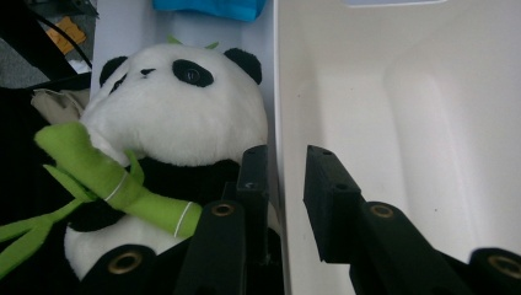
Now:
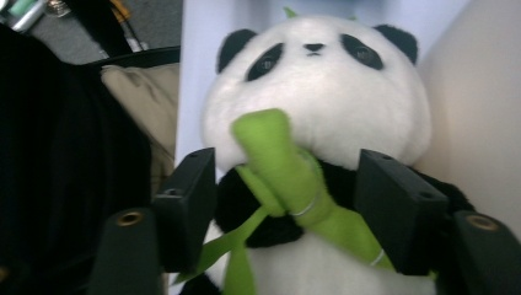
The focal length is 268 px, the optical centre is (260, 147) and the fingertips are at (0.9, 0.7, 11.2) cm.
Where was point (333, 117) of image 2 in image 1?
[149, 125]
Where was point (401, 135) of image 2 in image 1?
[217, 136]
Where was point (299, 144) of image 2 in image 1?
[130, 147]
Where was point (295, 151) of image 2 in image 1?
[93, 152]
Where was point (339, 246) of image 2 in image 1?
[151, 223]
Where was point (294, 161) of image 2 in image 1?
[86, 159]
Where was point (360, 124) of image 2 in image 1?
[174, 129]
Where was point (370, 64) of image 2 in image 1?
[197, 82]
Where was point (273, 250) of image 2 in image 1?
[106, 232]
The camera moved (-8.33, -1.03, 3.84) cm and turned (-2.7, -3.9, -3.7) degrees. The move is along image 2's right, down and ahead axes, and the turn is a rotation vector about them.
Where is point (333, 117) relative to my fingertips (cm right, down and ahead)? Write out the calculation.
Same point in image 1: (149, 125)
Lens distortion: small
With the camera's turn undone = (149, 125) rotated by (2.7, 3.9, 3.7) degrees = (171, 107)
Disparity in x = 171 − 333 = -162 px
Pixels from centre = 171 − 260 = -89 px
Depth = (focal length × move right − pixels from centre × move ahead) ÷ disparity = (268 × (-8.33) − (-89) × 3.84) ÷ (-162) = (-2232.44 − (-341.76)) ÷ (-162) = -1890.68 ÷ (-162) = 11.7 cm
Right of the camera = (x − centre x) × depth ÷ focal length = (333 − 260) × 11.7 ÷ 268 = 3.2 cm
Down from the camera = (y − centre y) × depth ÷ focal length = (117 − 147) × 11.7 ÷ 268 = -1.3 cm
From the fingertips = (right, down, depth) − fingertips = (3.2, -1.3, 11.7) − (0.9, 0.7, 11.2) = (2.3, -2.0, 0.5) cm
Between the fingers? maybe
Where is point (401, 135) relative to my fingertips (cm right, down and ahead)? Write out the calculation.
Same point in image 1: (217, 136)
Lens distortion: small
With the camera's turn undone = (217, 136) rotated by (2.7, 3.9, 3.7) degrees = (237, 121)
Disparity in x = 237 − 401 = -164 px
Pixels from centre = 237 − 260 = -23 px
Depth = (focal length × move right − pixels from centre × move ahead) ÷ disparity = (268 × (-8.33) − (-23) × 3.84) ÷ (-164) = (-2232.44 − (-88.32)) ÷ (-164) = -2144.12 ÷ (-164) = 13.1 cm
Right of the camera = (x − centre x) × depth ÷ focal length = (401 − 260) × 13.1 ÷ 268 = 6.9 cm
Down from the camera = (y − centre y) × depth ÷ focal length = (135 − 147) × 13.1 ÷ 268 = -0.6 cm
From the fingertips = (right, down, depth) − fingertips = (6.9, -0.6, 13.1) − (0.9, 0.7, 11.2) = (6.0, -1.3, 1.9) cm
Between the fingers? no
